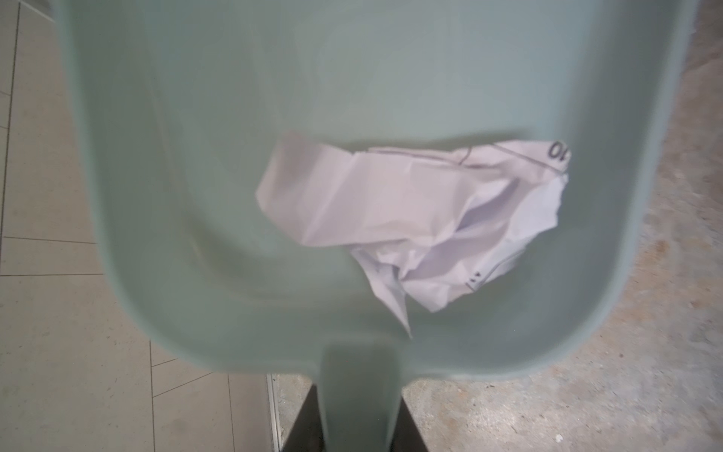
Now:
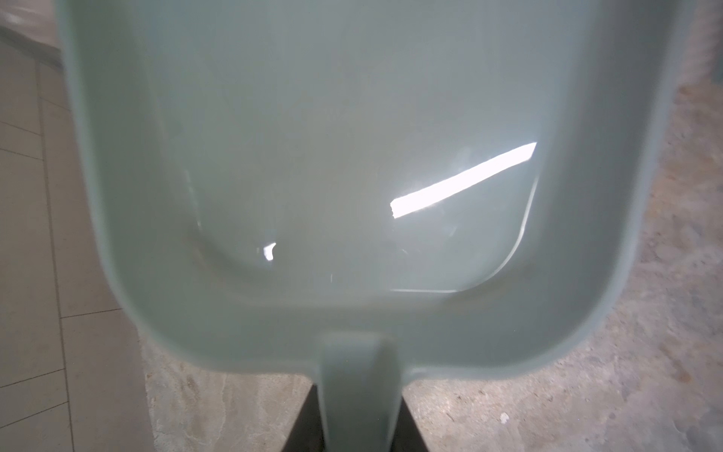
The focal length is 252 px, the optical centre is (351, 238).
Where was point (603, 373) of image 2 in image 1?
[647, 420]
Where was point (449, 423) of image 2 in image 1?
[512, 434]
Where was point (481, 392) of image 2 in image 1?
[541, 416]
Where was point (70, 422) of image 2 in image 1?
[228, 381]
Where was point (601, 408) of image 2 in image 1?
[642, 446]
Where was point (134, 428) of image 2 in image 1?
[262, 393]
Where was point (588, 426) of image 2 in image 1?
out of view
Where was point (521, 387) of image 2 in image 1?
[575, 418]
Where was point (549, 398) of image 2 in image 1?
[598, 430]
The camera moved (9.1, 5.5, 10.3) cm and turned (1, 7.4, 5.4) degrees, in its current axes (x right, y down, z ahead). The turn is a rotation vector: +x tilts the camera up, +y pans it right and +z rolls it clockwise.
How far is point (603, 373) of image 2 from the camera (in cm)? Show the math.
Match in image 1: (647, 420)
Lens distortion: small, but non-square pixels can throw off triangulation
Estimated depth ≈ 21.3 cm
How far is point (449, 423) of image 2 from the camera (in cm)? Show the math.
Match in image 1: (512, 434)
Lens distortion: small, but non-square pixels can throw off triangulation
Estimated depth ≈ 23.7 cm
